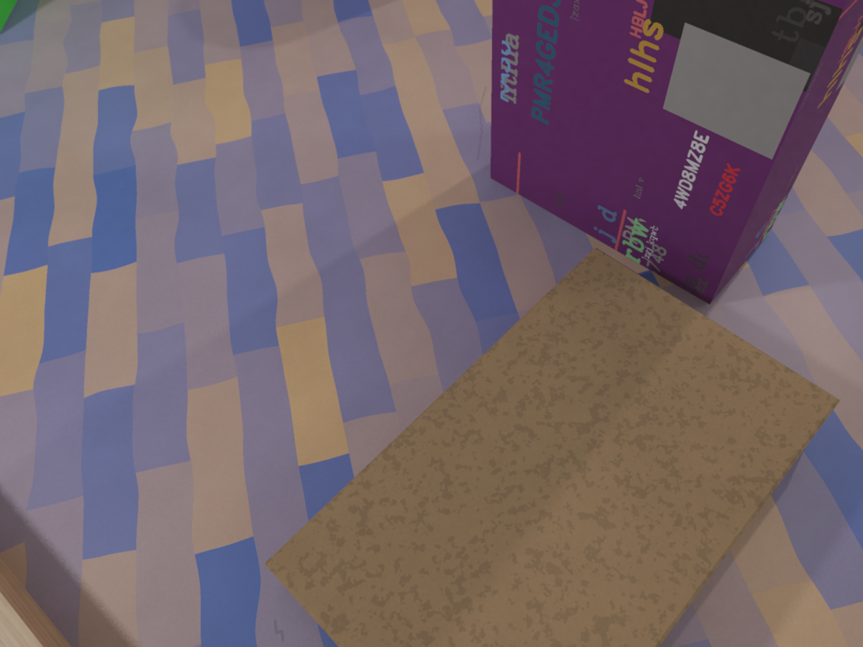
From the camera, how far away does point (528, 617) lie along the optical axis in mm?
170

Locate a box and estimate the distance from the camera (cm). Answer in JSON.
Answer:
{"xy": [561, 481], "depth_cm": 18.8}

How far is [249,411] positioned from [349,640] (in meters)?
0.08

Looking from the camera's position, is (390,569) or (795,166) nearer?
(390,569)

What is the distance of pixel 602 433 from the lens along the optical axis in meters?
0.20

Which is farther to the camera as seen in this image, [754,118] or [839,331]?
[839,331]

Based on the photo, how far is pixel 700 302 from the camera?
24.1 centimetres

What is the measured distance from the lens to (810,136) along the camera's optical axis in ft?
0.69

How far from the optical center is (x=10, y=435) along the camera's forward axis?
229 millimetres

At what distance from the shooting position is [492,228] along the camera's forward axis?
0.868ft

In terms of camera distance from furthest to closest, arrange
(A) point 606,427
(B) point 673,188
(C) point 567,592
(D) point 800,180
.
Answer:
(D) point 800,180 → (B) point 673,188 → (A) point 606,427 → (C) point 567,592

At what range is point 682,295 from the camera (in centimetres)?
24.3

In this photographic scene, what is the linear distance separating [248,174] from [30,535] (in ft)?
0.49

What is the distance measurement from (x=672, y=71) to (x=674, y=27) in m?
0.01

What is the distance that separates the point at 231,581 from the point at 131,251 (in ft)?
0.43

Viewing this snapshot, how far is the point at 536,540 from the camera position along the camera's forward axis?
18.0 centimetres

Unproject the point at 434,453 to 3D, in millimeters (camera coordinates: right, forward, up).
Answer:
(1, 195, -35)

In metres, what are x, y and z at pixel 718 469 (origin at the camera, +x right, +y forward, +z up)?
(0.074, 0.187, -0.038)
